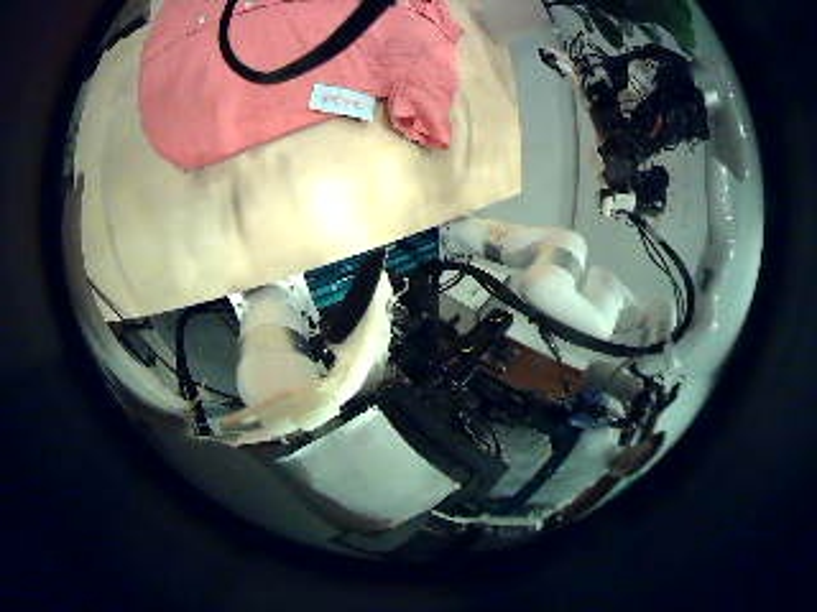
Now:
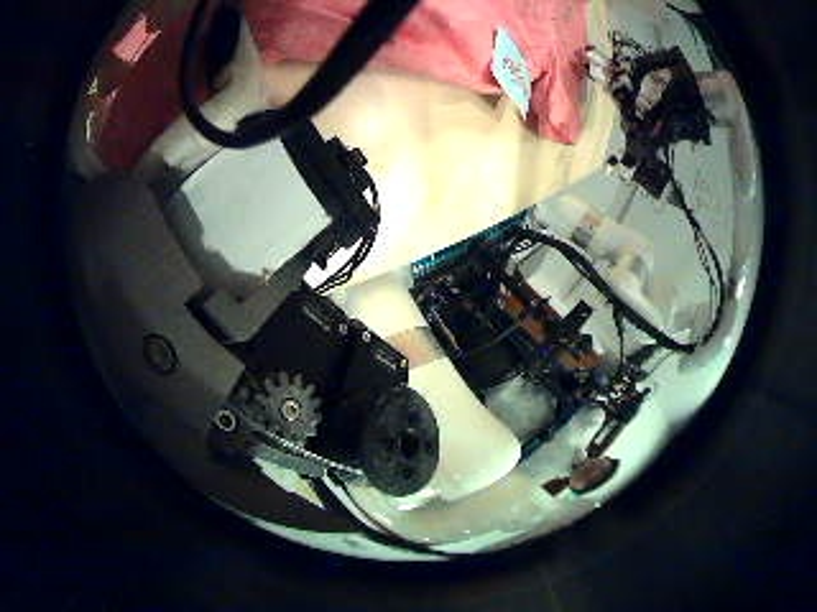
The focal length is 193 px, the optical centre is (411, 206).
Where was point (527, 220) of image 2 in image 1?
[442, 252]
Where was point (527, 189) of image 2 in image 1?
[407, 211]
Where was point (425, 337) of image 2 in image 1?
[286, 332]
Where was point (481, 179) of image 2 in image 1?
[341, 199]
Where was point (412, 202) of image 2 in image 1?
[278, 214]
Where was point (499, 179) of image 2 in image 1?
[363, 200]
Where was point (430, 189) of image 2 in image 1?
[291, 204]
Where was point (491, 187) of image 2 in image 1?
[356, 206]
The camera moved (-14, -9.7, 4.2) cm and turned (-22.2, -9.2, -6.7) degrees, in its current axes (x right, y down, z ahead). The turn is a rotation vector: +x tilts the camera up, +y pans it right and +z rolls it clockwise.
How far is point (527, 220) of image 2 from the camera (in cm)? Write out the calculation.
Match in image 1: (442, 252)
Lens distortion: too large to triangulate
Depth by eye ~ 45.4 cm
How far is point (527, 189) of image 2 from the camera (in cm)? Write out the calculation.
Match in image 1: (407, 211)
Lens distortion: too large to triangulate
Depth by eye ~ 29.8 cm
